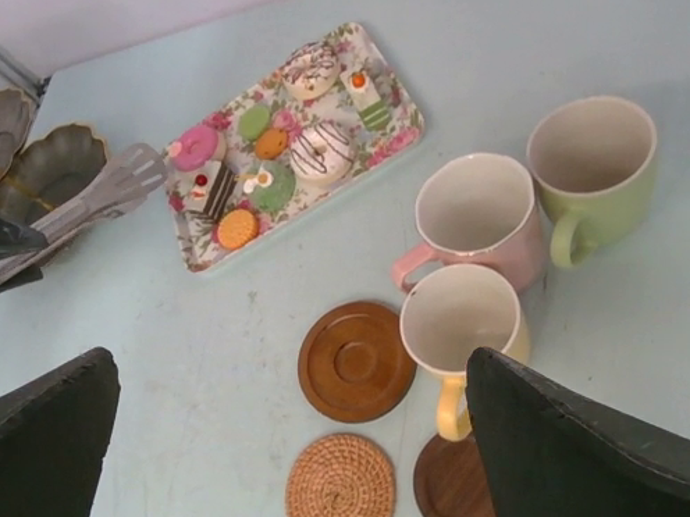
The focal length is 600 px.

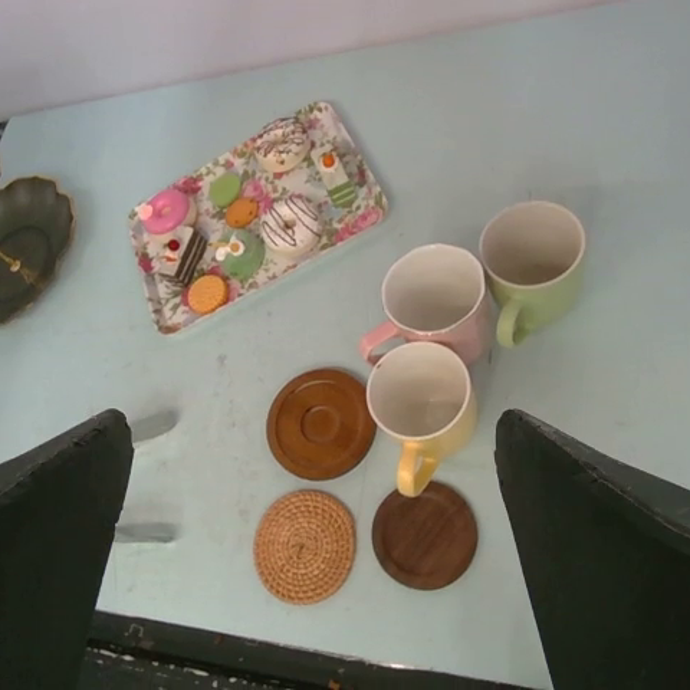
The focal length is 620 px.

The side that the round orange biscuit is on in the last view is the left.
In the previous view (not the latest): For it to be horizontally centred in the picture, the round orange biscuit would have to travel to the right.
